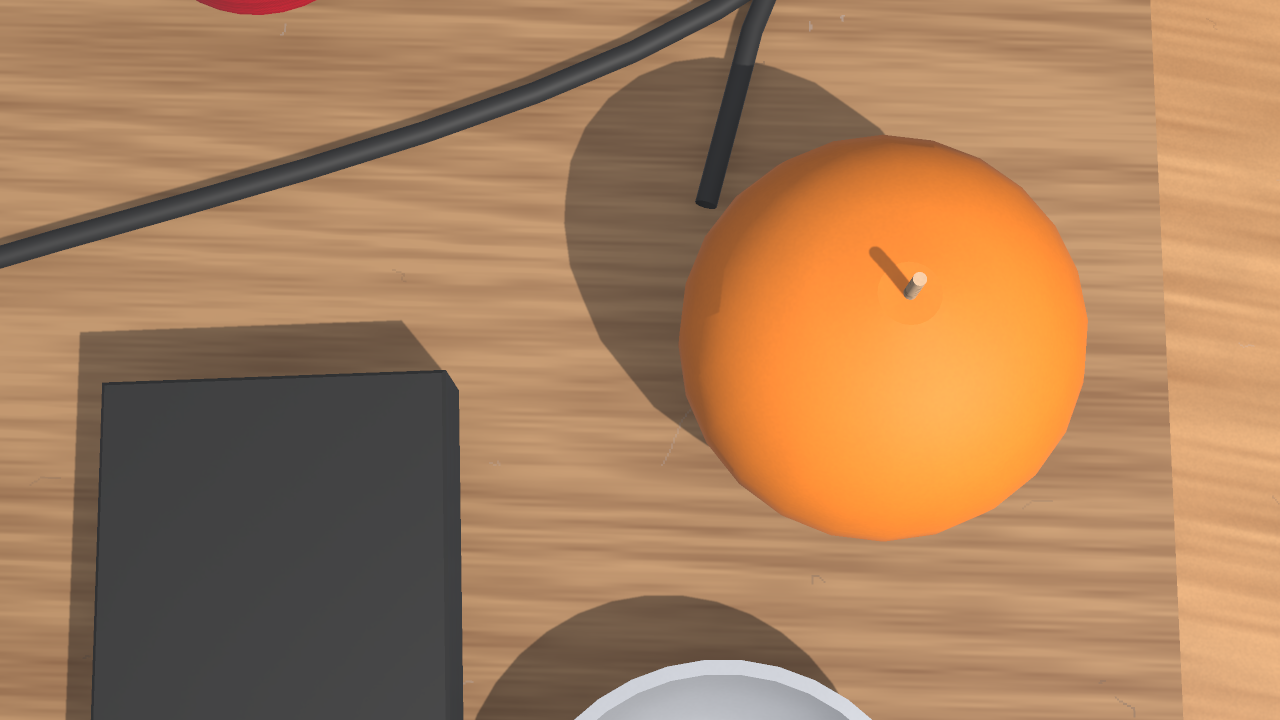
does pixel (675, 297) sit further than 20 centimeters away from the lens
Yes or no?
yes
does pixel (848, 136) sit further than 50 centimeters away from the lens
Yes or no?
no
does pixel (875, 205) sit further than 20 centimeters away from the lens
Yes or no?
yes
